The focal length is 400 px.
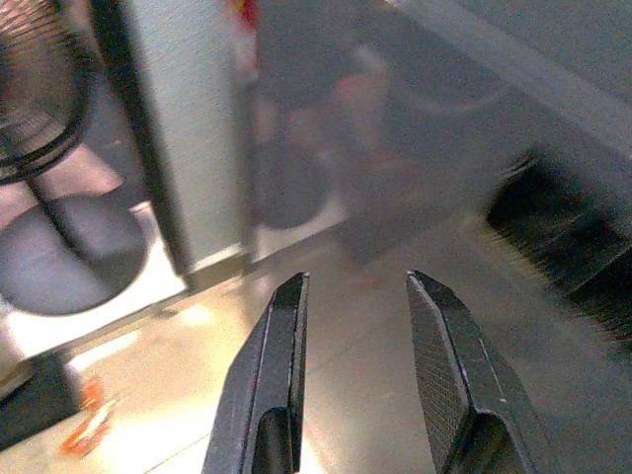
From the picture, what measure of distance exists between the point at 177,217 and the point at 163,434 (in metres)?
0.406

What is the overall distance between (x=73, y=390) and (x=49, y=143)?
0.474 metres

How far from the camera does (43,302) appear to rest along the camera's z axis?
31.66 inches

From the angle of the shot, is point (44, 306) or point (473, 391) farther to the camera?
point (44, 306)

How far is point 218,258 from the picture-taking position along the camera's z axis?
34.26 inches

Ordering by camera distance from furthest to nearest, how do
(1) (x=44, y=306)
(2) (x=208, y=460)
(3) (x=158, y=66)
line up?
(1) (x=44, y=306), (3) (x=158, y=66), (2) (x=208, y=460)

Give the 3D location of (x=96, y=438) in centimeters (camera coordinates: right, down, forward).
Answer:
(-40.9, 38.3, 73.0)

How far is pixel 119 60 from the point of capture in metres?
0.494

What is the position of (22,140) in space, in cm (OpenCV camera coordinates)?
(-44.1, -13.3, 59.1)

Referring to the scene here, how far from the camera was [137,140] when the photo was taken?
0.579 m

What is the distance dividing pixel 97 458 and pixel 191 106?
0.639 m

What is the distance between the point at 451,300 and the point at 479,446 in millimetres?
29

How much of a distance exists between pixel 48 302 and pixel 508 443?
947 mm

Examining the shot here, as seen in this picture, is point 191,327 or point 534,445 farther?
point 191,327

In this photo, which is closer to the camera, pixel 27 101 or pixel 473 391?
pixel 473 391

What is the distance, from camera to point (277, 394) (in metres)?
0.068

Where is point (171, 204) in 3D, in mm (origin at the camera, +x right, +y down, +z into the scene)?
(-259, -45, 703)

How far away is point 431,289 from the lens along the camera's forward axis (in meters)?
0.093

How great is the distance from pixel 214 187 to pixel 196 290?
0.281 metres

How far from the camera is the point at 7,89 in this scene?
55.8cm

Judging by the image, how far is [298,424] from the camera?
0.073m

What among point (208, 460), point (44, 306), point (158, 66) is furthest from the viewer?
point (44, 306)

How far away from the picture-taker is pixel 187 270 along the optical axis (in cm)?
83.9
